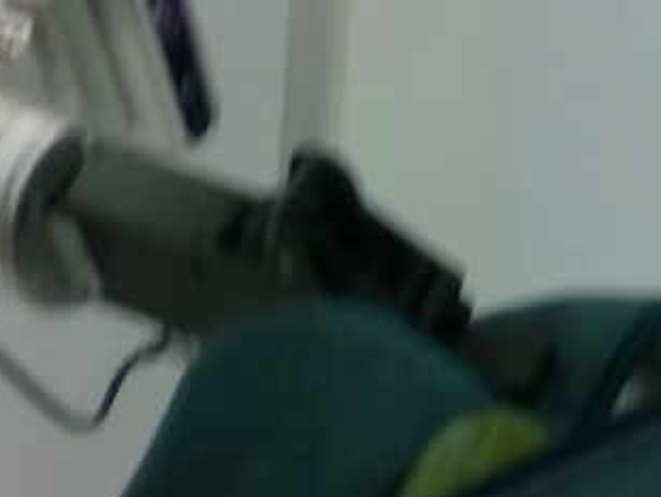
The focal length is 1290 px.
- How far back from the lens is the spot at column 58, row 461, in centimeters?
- 139.6 cm
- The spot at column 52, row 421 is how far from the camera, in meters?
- 1.393 m
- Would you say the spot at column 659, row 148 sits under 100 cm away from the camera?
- yep
